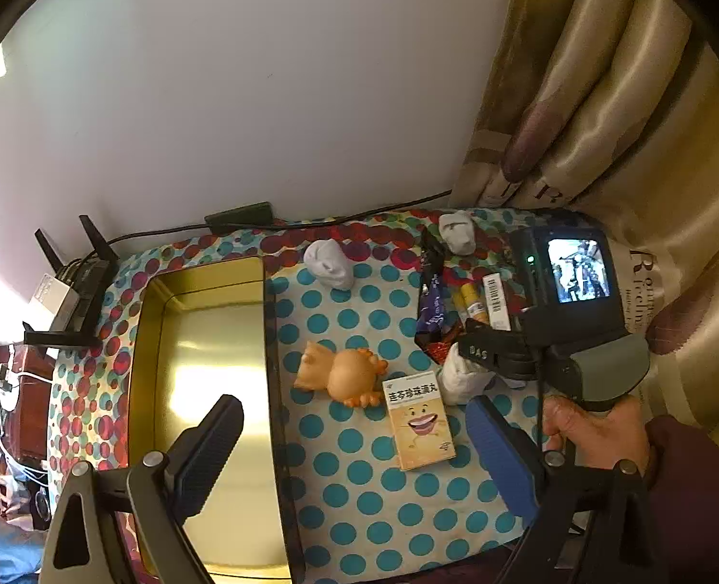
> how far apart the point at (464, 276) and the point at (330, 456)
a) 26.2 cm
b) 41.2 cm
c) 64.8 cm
a
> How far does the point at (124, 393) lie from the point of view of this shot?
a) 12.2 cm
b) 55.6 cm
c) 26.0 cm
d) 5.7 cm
c
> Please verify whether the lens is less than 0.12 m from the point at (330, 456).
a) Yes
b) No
b
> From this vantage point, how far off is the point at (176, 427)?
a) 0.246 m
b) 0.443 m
a
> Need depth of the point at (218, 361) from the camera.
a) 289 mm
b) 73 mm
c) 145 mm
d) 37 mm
a
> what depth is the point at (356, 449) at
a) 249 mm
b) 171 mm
a
